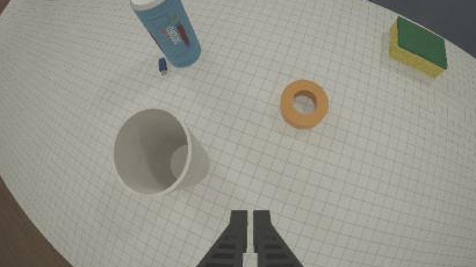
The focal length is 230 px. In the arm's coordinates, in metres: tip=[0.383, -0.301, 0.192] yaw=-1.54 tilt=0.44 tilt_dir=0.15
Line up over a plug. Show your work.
Plug: at (163, 65)
Spot straight below the gripper: (257, 200)
Gap right in the picture ≈ -0.138 m
Gap up in the picture ≈ 0.185 m
Picture right, in the arm's axes = (cos(yaw), sin(yaw)) = (cos(-1.54), sin(-1.54)) = (0.031, -1.000)
Picture up, in the arm's axes = (-sin(yaw), cos(yaw)) = (1.000, 0.031)
Move = gap right × picture right + gap up × picture up = -0.138 × (0.031, -1.000) + 0.185 × (1.000, 0.031) = (0.181, 0.144) m
New position = tip + move = (0.383, -0.301) + (0.181, 0.144) = (0.564, -0.157) m
Distance to move = √(0.181² + 0.144²) = 0.231 m
Lined up before moving (within 0.02 m)? 0.231 ≥ 0.02, so no
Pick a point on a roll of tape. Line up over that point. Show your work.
Roll of tape: at (311, 94)
Spot straight below the gripper: (257, 200)
Gap right in the picture ≈ 0.071 m
Gap up in the picture ≈ 0.129 m
Picture right, in the arm's axes = (cos(yaw), sin(yaw)) = (cos(-1.54), sin(-1.54)) = (0.031, -1.000)
Picture up, in the arm's axes = (-sin(yaw), cos(yaw)) = (1.000, 0.031)
Move = gap right × picture right + gap up × picture up = 0.071 × (0.031, -1.000) + 0.129 × (1.000, 0.031) = (0.131, -0.067) m
New position = tip + move = (0.383, -0.301) + (0.131, -0.067) = (0.514, -0.368) m
Distance to move = √(0.131² + (-0.067)²) = 0.147 m
Lined up before moving (within 0.02 m)? 0.147 ≥ 0.02, so no
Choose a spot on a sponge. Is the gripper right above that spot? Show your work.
Sponge: at (417, 48)
Spot straight below the gripper: (257, 200)
Gap right in the picture ≈ 0.247 m
Gap up in the picture ≈ 0.196 m
Picture right, in the arm's axes = (cos(yaw), sin(yaw)) = (cos(-1.54), sin(-1.54)) = (0.031, -1.000)
Picture up, in the arm's axes = (-sin(yaw), cos(yaw)) = (1.000, 0.031)
Move = gap right × picture right + gap up × picture up = 0.247 × (0.031, -1.000) + 0.196 × (1.000, 0.031) = (0.204, -0.241) m
New position = tip + move = (0.383, -0.301) + (0.204, -0.241) = (0.587, -0.542) m
Distance to move = √(0.204² + (-0.241)²) = 0.316 m
Lined up (within 0.02 m)? 0.316 ≥ 0.02, so no
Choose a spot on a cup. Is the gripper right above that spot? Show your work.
Cup: at (157, 153)
Spot straight below the gripper: (257, 200)
Gap right in the picture ≈ -0.113 m
Gap up in the picture ≈ 0.051 m
Picture right, in the arm's axes = (cos(yaw), sin(yaw)) = (cos(-1.54), sin(-1.54)) = (0.031, -1.000)
Picture up, in the arm's axes = (-sin(yaw), cos(yaw)) = (1.000, 0.031)
Move = gap right × picture right + gap up × picture up = -0.113 × (0.031, -1.000) + 0.051 × (1.000, 0.031) = (0.047, 0.115) m
New position = tip + move = (0.383, -0.301) + (0.047, 0.115) = (0.430, -0.186) m
Distance to move = √(0.047² + 0.115²) = 0.124 m
Lined up (within 0.02 m)? 0.124 ≥ 0.02, so no
